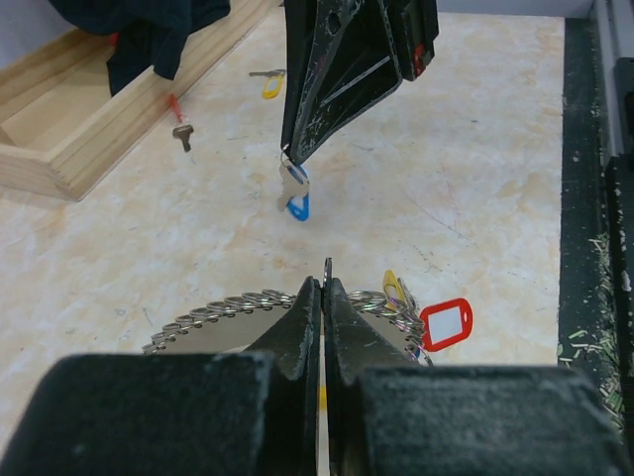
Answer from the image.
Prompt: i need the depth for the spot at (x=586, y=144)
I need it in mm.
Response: 394mm from the camera.

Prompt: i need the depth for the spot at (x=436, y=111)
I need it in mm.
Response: 431mm from the camera.

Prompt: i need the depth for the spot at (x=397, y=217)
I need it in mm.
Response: 337mm from the camera.

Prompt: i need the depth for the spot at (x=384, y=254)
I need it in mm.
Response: 313mm from the camera.

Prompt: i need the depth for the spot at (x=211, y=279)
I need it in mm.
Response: 316mm from the camera.

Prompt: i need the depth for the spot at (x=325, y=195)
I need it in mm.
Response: 363mm from the camera.

